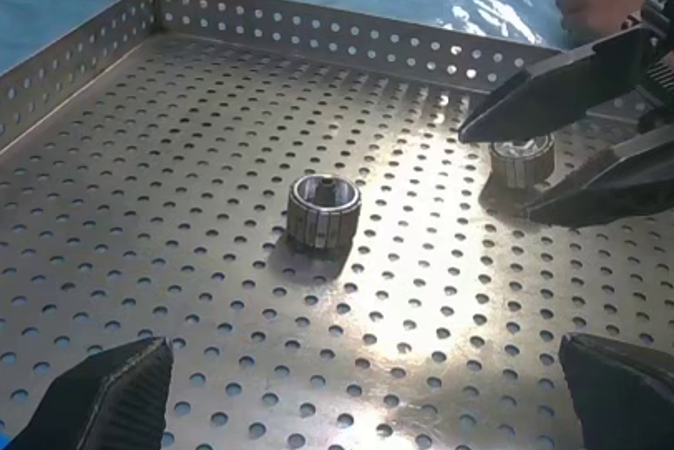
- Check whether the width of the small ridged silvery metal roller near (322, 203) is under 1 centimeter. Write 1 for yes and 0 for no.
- 0
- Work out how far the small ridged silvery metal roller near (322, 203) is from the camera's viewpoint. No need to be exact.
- 32 centimeters
